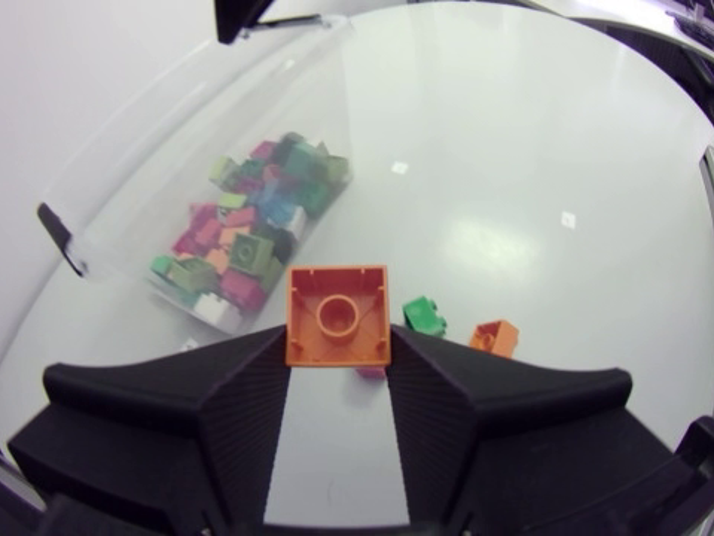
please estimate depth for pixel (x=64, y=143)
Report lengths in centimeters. Maybe 36.7 centimeters.
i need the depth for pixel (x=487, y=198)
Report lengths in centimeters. About 32.4 centimeters.
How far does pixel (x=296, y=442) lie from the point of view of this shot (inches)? Roughly 9.3 inches.
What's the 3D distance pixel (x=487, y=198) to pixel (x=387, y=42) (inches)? Close to 18.1 inches.
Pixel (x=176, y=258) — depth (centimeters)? I'd estimate 18.9 centimeters.
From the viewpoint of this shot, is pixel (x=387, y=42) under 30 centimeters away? No.
